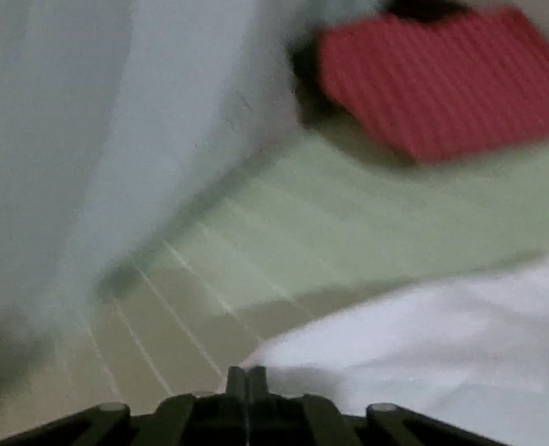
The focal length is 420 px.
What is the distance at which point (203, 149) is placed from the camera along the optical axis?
404 millimetres

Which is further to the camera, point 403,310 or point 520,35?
point 520,35

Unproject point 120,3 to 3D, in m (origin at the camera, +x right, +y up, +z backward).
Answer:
(-0.117, 0.177, -0.288)

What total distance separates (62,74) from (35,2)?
6.4 centimetres

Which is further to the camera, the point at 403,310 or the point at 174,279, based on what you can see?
the point at 174,279

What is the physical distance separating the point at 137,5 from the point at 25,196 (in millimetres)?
180

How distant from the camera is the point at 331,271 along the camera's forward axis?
0.32 meters

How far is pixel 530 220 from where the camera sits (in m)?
0.29

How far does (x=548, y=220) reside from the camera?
11.03 inches

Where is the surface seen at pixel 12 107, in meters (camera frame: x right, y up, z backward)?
(-0.193, 0.092, -0.267)

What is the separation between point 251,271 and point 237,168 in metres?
0.15

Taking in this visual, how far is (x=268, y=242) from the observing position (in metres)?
0.37

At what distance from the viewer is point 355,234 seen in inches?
13.40

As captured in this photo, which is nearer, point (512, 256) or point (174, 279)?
point (512, 256)

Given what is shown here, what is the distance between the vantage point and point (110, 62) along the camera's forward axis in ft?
1.01

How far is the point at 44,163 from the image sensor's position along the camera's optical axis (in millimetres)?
307

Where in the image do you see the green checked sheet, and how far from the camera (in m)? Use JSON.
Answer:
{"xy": [383, 229], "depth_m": 0.334}

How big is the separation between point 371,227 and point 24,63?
0.984 ft
